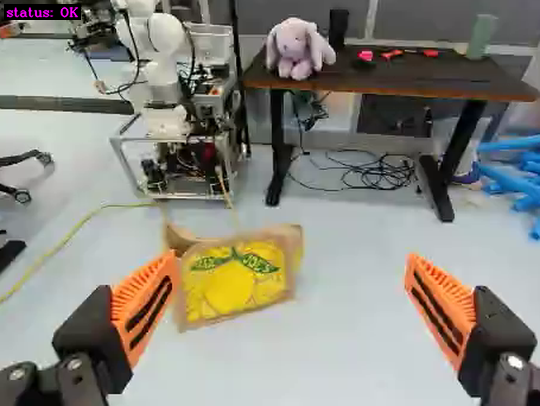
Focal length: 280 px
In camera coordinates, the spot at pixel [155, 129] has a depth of 49 inches.
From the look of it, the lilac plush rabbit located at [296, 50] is 39 inches from the camera.
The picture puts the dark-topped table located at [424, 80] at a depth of 40 inches.
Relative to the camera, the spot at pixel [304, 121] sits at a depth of 63 inches.
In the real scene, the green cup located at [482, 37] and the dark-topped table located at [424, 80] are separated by 17 inches, point to point.
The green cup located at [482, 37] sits 45 inches from the camera.
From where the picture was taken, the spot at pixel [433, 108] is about 59 inches away.
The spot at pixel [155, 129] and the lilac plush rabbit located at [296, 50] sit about 26 inches from each other.
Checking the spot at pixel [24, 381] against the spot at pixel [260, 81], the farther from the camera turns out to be the spot at pixel [260, 81].
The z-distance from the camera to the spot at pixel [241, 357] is 37 inches.
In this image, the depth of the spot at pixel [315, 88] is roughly 41 inches.
